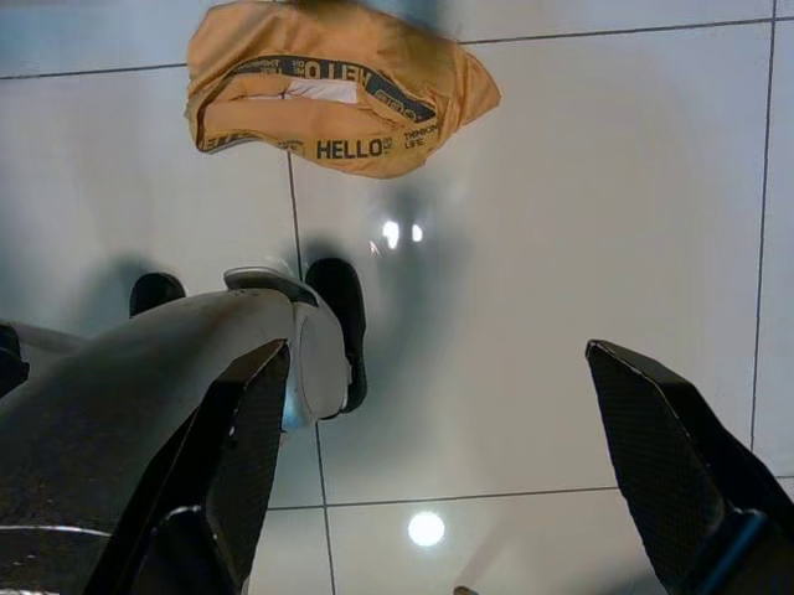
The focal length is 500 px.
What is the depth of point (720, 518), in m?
0.069
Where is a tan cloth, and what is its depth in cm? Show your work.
Pixel: (343, 86)
Endpoints: (189, 63), (488, 109)
Apparent size = sqrt((488 - 189)**2 + (109 - 63)**2) = 303 px
True size ~ 35.1 cm
Distance = focal length * true size / apparent size = 500 * 35.1 / 303 = 57.9 cm
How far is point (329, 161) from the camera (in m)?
0.601
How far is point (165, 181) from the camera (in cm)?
60.4
